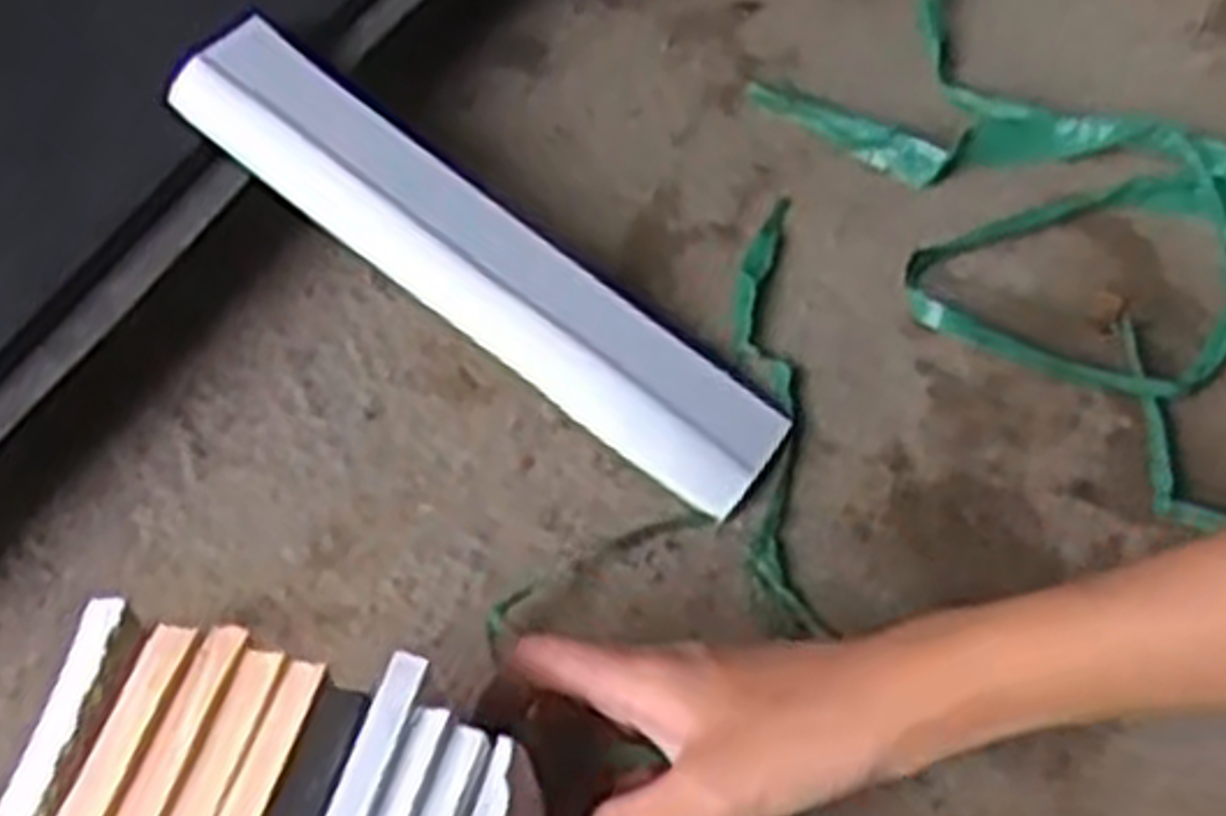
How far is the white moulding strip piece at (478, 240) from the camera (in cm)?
69.1
